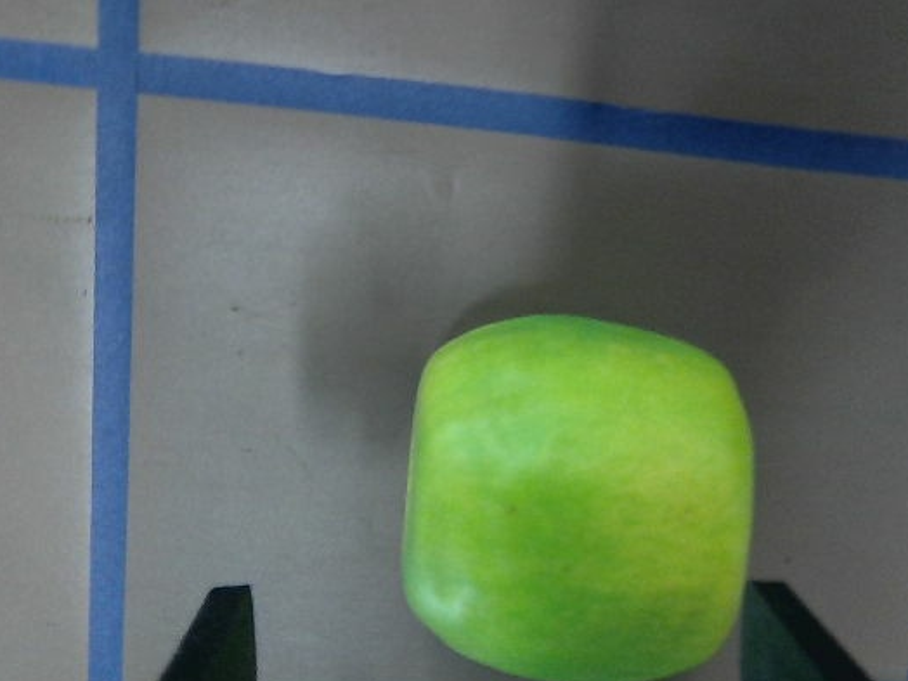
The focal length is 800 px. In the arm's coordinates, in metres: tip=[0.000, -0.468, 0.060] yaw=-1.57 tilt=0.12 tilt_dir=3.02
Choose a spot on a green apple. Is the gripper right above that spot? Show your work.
Green apple: at (579, 512)
Going straight down, the gripper lands at: (501, 594)
Error right in the picture ≈ 0.014 m
Error up in the picture ≈ 0.023 m
Picture right, in the arm's axes = (cos(yaw), sin(yaw)) = (cos(-1.57), sin(-1.57)) = (0.001, -1.000)
Picture up, in the arm's axes = (-sin(yaw), cos(yaw)) = (1.000, 0.001)
Move = error right × picture right + error up × picture up = 0.014 × (0.001, -1.000) + 0.023 × (1.000, 0.001) = (0.023, -0.014) m
Target = tip + move = (0.000, -0.468) + (0.023, -0.014) = (0.023, -0.482) m
Length of the move = √(0.023² + (-0.014)²) = 0.027 m
Lined up (within 0.02 m)? 0.027 ≥ 0.02, so no
